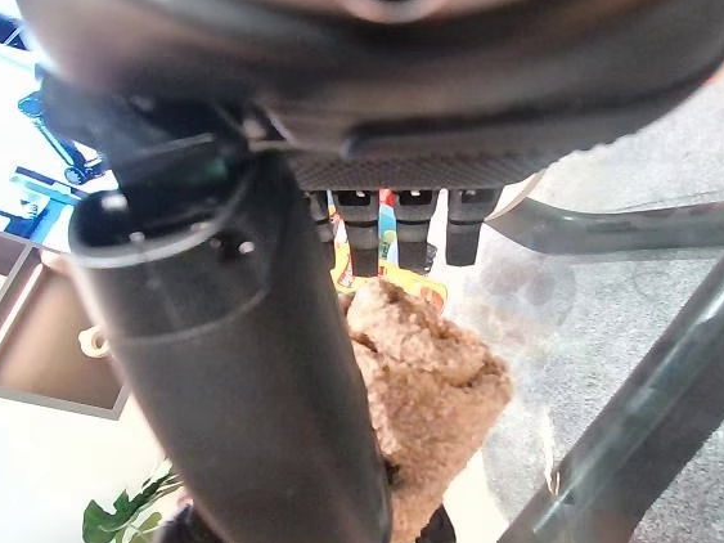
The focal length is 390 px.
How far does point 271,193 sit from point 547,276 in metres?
0.974

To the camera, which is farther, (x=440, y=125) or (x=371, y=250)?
(x=371, y=250)

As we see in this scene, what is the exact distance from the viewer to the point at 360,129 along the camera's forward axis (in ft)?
0.192

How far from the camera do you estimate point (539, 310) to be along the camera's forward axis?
2.975 ft

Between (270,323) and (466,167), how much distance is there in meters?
0.044

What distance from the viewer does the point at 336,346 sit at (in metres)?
0.082

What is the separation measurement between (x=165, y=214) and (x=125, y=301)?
0.015m

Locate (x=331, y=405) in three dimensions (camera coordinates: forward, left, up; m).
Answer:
(0.081, 0.007, -0.029)

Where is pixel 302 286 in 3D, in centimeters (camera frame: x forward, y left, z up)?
(7.2, 1.1, -0.3)

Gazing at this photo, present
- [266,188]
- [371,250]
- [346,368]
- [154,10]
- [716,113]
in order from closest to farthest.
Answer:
[154,10], [266,188], [346,368], [371,250], [716,113]

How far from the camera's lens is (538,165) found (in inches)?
2.62

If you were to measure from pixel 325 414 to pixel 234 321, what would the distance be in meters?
0.030

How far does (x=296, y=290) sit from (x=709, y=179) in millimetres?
891

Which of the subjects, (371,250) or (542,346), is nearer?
(371,250)

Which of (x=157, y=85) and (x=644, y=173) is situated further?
(x=644, y=173)

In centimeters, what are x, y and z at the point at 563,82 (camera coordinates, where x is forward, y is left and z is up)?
(4.9, -2.5, 2.3)

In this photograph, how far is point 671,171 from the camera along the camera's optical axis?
743mm

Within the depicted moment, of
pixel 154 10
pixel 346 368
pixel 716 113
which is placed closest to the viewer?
pixel 154 10

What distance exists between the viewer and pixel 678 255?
2.216 feet

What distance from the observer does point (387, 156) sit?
0.065 meters

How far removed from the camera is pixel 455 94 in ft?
0.168

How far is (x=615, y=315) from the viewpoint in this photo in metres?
0.739

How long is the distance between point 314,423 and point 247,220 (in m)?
0.043
